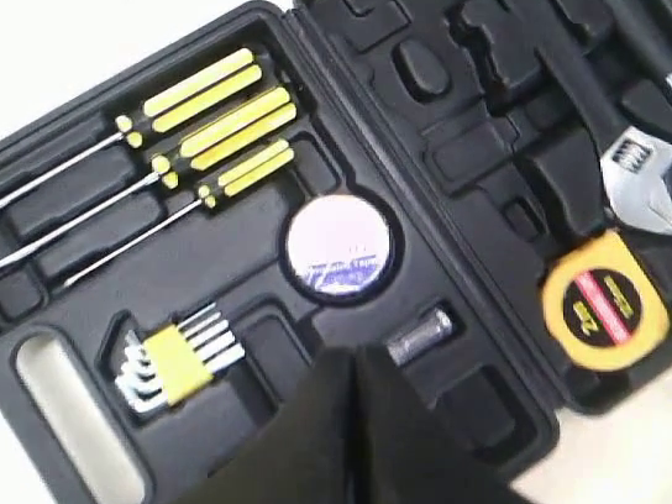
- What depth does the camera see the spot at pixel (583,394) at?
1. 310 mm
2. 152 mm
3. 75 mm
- 1
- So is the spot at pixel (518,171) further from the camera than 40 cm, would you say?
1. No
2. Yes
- 1
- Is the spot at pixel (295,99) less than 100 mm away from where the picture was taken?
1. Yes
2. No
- 2
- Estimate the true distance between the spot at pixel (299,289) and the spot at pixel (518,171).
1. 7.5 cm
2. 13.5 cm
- 2
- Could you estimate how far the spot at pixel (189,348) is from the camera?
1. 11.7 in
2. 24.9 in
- 1
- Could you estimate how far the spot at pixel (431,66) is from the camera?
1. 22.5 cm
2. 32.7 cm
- 2
